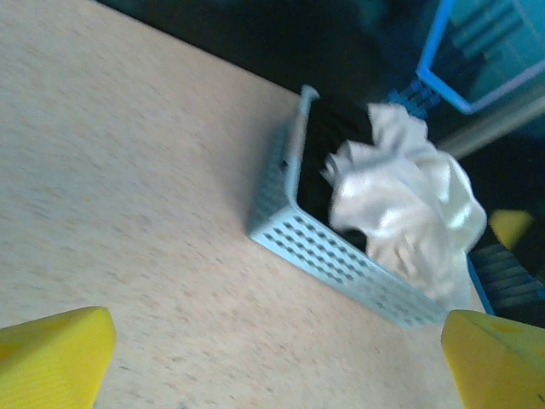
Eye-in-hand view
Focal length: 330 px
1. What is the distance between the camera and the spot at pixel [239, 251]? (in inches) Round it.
13in from the camera.
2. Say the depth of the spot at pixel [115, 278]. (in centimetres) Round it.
Estimated at 26cm.
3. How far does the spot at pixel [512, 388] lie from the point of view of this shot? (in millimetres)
Close to 68mm.
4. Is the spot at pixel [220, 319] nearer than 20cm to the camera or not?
No
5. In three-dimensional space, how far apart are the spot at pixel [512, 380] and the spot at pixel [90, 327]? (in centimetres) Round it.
Best guess: 10cm.
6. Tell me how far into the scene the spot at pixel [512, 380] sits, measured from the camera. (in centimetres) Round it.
Estimated at 7cm.
